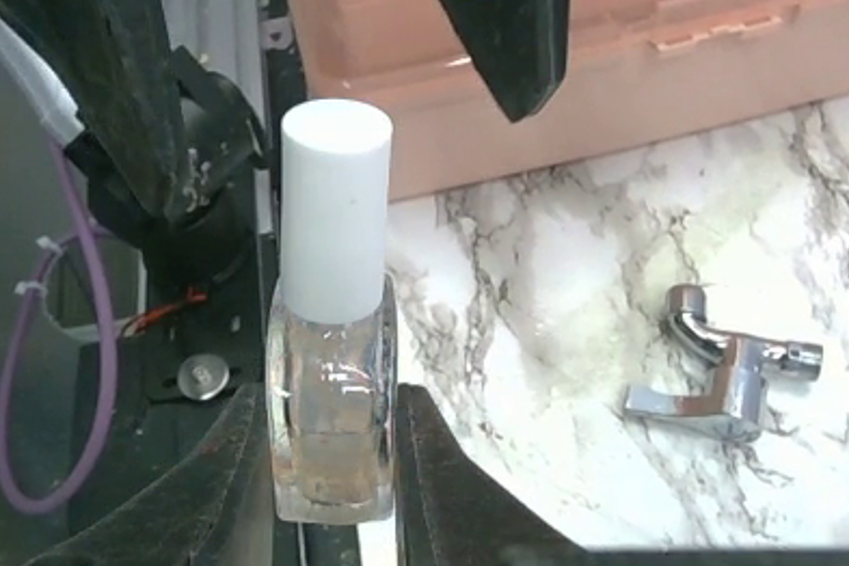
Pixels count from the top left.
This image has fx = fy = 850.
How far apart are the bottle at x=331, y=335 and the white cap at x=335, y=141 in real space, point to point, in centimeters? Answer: 3.1
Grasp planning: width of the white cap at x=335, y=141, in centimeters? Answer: 1.5
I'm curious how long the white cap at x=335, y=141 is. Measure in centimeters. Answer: 3.3
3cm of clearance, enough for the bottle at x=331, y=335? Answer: Yes
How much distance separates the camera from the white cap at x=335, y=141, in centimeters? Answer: 11.4
